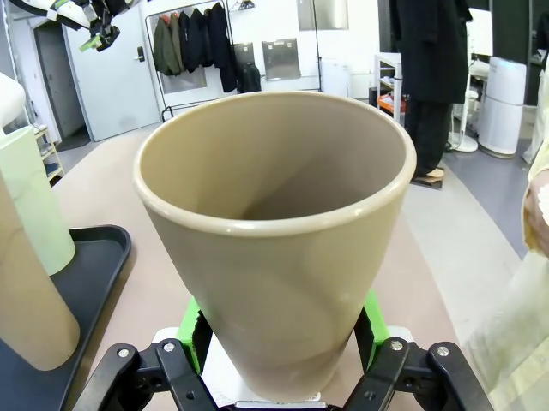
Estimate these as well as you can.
How far off is point (149, 53) from point (474, 87) (centimeters)?
366.8 centimetres.
How far off is point (262, 180) from point (418, 390) (centimeters)?
10.3 centimetres.
How far off is point (26, 256) from point (249, 44) (centimeters)?
377.7 centimetres.
Give the depth of point (262, 180) relative to the camera. Answer in centimeters.
13.2 centimetres.
Which of the two, point (149, 53) or point (474, 87), is further from the camera?
Point (149, 53).
